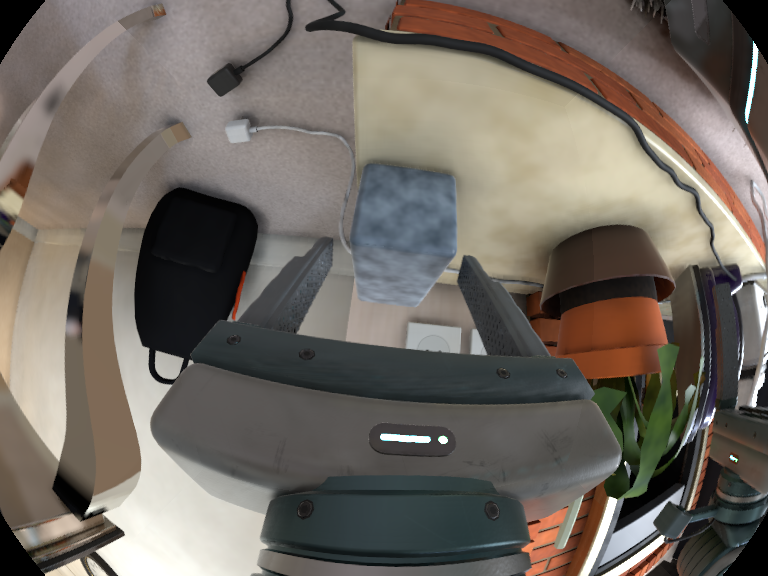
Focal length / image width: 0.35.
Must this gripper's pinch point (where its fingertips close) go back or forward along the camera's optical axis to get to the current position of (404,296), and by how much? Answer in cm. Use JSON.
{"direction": "forward", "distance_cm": 5.4}

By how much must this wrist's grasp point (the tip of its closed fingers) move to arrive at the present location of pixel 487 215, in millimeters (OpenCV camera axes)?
(85, -45, 22)

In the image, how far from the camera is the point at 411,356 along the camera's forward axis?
77 millimetres

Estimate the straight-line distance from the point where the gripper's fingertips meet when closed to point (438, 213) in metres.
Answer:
0.053

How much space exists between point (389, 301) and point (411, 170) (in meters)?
0.146

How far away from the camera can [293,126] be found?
1.267ft

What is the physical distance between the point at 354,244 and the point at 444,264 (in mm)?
61

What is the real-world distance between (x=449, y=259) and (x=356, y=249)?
6.0cm

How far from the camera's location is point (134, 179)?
0.294 m

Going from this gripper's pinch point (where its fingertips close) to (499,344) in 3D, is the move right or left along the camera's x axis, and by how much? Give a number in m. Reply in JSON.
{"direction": "right", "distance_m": 0.046}

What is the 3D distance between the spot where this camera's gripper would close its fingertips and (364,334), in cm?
21.0

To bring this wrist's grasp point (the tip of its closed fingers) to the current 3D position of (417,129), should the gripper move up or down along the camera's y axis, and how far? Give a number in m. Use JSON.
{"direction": "up", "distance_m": 0.078}

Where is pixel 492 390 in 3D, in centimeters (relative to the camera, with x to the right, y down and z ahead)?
(3.0, 2.9, 6.7)

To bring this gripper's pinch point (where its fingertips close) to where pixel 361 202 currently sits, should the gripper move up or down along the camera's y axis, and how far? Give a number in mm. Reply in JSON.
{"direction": "up", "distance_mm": 34}

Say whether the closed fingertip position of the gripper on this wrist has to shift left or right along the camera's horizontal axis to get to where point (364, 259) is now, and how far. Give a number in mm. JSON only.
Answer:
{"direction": "left", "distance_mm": 24}

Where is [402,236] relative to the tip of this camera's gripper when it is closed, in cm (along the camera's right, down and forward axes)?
(0.1, -1.0, -4.4)

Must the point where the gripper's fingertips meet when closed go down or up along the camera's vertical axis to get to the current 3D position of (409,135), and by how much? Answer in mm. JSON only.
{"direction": "up", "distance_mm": 77}

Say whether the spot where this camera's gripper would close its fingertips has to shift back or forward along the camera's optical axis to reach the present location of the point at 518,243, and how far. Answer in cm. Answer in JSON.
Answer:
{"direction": "forward", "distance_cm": 6.0}

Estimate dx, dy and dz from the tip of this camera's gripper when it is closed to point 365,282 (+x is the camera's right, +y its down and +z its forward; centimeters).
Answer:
(-2.6, 1.7, 2.5)

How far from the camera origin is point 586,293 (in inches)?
8.30
